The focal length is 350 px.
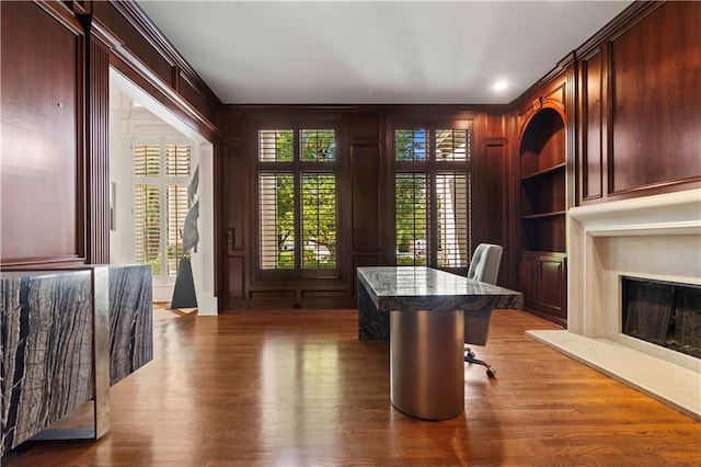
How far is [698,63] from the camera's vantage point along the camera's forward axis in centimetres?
233

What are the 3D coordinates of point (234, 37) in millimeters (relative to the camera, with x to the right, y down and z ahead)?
(-1050, -1777, 3137)

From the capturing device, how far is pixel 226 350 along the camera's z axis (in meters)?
3.07

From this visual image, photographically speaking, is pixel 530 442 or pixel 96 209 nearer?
pixel 530 442

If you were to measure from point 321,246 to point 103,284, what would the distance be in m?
3.25

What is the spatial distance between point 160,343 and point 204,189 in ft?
6.88

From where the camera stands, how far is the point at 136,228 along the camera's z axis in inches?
218

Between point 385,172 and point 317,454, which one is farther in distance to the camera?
point 385,172

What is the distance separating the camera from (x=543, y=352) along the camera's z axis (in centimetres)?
295

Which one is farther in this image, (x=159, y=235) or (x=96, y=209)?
(x=159, y=235)

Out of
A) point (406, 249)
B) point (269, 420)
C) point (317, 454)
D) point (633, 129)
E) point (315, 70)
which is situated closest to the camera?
point (317, 454)

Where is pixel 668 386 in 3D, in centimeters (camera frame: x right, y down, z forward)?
(197, 95, 214)

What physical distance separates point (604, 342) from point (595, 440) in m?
1.83

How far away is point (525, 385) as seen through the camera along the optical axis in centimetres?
228

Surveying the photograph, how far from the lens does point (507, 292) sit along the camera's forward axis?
163cm

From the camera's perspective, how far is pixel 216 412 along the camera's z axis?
1.95m

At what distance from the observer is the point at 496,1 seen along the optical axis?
2.68 meters

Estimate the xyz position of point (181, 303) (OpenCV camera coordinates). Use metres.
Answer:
(-2.53, 1.04, 5.16)

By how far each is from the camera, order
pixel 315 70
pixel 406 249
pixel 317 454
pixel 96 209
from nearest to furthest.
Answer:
pixel 317 454
pixel 96 209
pixel 315 70
pixel 406 249

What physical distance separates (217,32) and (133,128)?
334 centimetres

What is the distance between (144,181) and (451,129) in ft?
15.9

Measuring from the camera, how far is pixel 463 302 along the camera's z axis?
5.24ft

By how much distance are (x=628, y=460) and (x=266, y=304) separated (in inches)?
161
